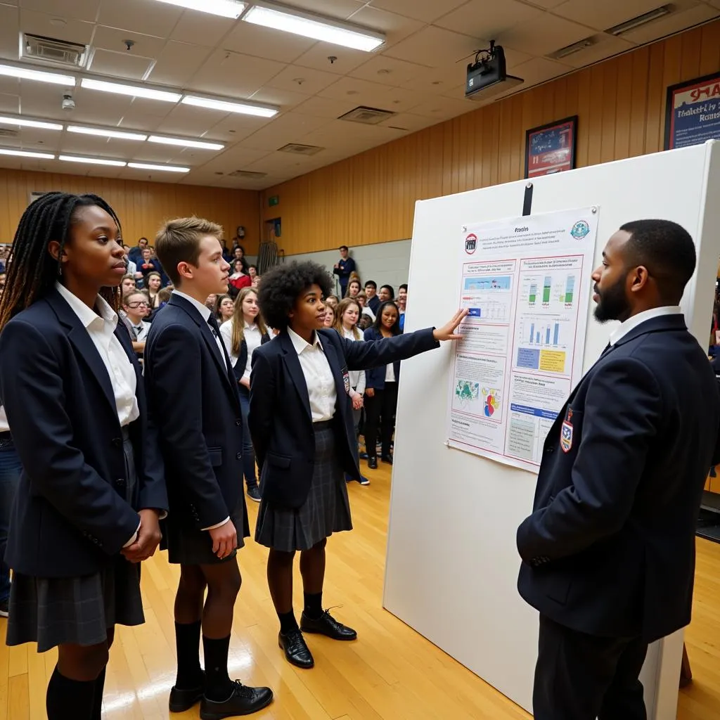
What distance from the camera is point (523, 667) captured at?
201 cm

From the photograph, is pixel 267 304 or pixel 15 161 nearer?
pixel 267 304

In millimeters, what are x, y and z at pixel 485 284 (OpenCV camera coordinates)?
(496, -299, 2174)

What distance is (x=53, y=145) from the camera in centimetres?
980

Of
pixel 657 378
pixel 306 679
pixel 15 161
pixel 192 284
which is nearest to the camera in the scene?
pixel 657 378

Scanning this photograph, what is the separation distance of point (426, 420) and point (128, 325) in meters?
1.29

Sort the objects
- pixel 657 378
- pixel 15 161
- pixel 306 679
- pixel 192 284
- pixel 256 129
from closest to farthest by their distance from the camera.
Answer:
pixel 657 378 < pixel 192 284 < pixel 306 679 < pixel 256 129 < pixel 15 161

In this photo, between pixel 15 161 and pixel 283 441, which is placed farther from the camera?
pixel 15 161

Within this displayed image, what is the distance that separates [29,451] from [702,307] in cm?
182

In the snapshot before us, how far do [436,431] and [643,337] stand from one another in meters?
1.24

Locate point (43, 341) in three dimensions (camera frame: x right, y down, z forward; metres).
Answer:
(-0.74, -0.04, 1.28)

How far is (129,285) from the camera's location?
222 inches

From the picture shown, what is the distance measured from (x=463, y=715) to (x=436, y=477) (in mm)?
878

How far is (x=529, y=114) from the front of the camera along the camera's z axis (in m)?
7.12

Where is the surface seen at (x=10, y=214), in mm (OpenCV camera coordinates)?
(-7388, -3066, 11609)

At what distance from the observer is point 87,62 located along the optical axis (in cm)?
626

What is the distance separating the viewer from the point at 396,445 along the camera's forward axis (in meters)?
2.63

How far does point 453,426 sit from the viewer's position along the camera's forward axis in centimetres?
231

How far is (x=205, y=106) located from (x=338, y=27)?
10.1 ft

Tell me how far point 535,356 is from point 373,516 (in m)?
2.41

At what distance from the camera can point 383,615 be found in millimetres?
2682

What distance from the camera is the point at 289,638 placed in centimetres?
234
